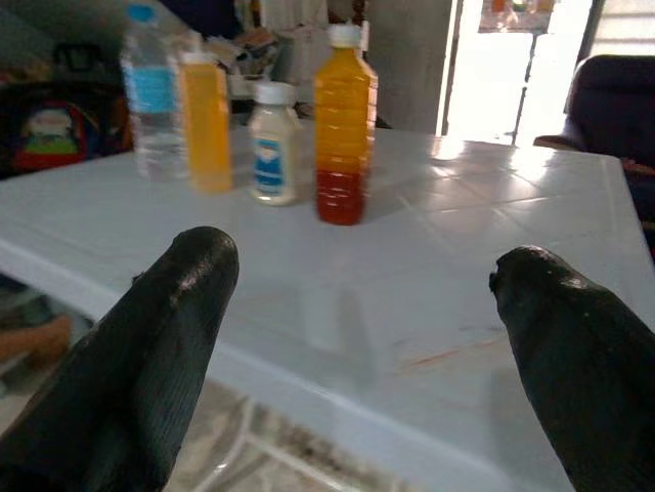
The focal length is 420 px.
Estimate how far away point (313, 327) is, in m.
0.292
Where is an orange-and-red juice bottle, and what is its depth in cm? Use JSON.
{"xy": [342, 123], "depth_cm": 39.8}
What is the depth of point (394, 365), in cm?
25.9
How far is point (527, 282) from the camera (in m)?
0.089
